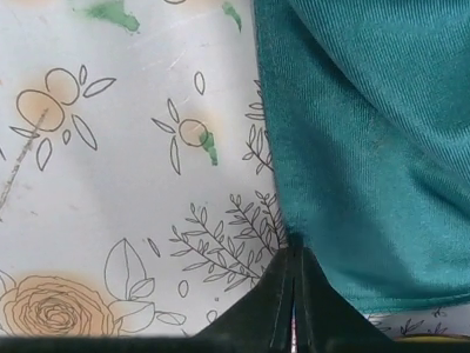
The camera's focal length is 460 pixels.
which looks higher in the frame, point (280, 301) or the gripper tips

The gripper tips.

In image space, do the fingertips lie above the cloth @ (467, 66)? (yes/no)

No.

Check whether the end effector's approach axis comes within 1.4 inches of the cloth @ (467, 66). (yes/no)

No.

